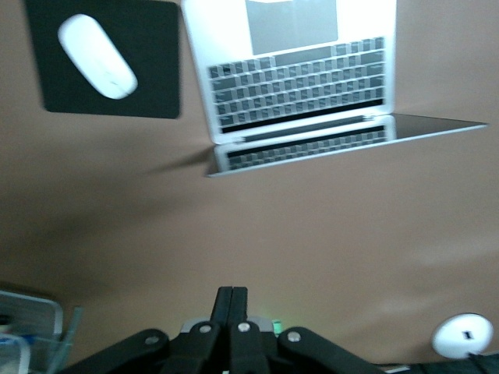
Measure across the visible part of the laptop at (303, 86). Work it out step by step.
Real size ≈ 31.2 cm
Edge pixels: (199, 86), (394, 86)
Size in pixels = 394 − 199 = 195 px
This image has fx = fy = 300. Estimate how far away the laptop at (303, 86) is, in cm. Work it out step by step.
Distance from the camera = focal length × real size ÷ size in pixels = 300 × 31.2 ÷ 195 = 48.0 cm
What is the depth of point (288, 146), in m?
0.491
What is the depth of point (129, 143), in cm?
48.8
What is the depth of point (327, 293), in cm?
64.8
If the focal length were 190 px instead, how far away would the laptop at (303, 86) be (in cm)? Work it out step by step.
Distance from the camera = focal length × real size ÷ size in pixels = 190 × 31.2 ÷ 195 = 30.4 cm
